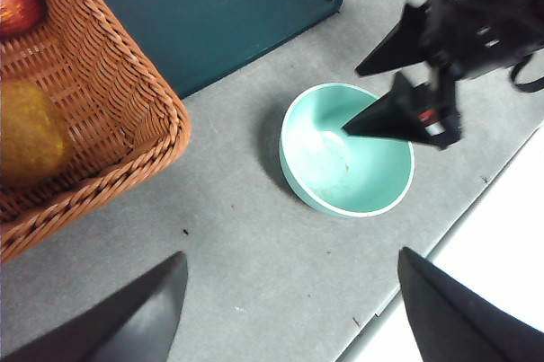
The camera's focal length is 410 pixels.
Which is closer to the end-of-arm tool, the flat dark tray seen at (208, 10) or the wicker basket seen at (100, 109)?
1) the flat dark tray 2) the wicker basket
2

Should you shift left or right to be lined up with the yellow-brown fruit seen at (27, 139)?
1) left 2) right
1

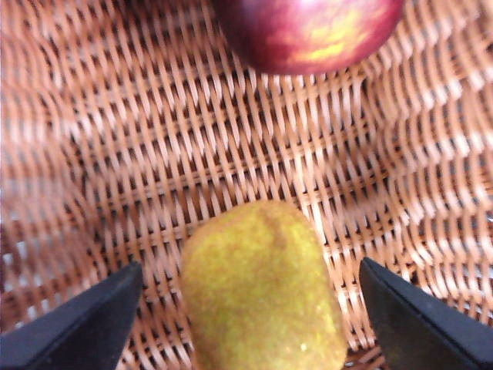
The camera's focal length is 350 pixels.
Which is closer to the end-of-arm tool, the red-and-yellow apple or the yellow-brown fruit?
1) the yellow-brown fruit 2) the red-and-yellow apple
1

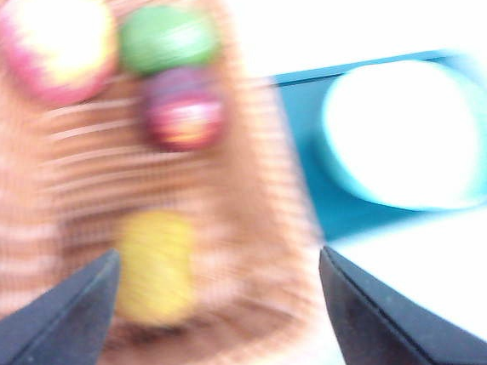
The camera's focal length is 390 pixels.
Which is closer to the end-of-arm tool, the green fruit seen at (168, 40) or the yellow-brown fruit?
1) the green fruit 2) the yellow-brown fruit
2

